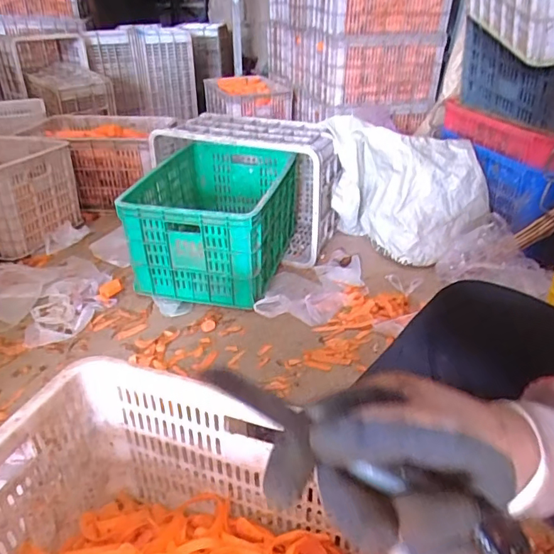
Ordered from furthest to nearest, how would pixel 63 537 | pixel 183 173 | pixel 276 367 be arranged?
pixel 183 173, pixel 276 367, pixel 63 537

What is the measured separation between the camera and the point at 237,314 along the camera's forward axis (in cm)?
117.4

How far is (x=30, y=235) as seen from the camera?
4.778ft

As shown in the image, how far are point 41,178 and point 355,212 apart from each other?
37.92 inches

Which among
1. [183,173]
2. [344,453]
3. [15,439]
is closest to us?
[344,453]

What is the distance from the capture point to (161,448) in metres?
0.662

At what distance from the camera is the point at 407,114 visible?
203.9 cm

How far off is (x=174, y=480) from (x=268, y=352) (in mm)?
407

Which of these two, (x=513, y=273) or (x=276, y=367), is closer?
(x=276, y=367)

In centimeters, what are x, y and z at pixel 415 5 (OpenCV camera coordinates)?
(52.9, -103.6, 184.7)

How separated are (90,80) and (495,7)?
6.047ft

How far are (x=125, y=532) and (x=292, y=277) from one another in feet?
2.582

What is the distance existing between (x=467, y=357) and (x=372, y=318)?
2.069 ft

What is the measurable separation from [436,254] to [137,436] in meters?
0.982

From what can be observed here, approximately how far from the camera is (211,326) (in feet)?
3.695

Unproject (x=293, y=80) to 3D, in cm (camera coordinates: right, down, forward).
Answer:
(7.8, -95.4, 235.0)

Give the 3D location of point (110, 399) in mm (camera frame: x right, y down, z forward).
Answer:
(-221, 163, 642)

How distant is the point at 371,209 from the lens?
1.424 meters

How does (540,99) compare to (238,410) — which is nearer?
(238,410)

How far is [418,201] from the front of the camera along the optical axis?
1328 mm

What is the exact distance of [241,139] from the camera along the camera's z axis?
4.295 feet

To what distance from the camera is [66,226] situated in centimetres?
158.9
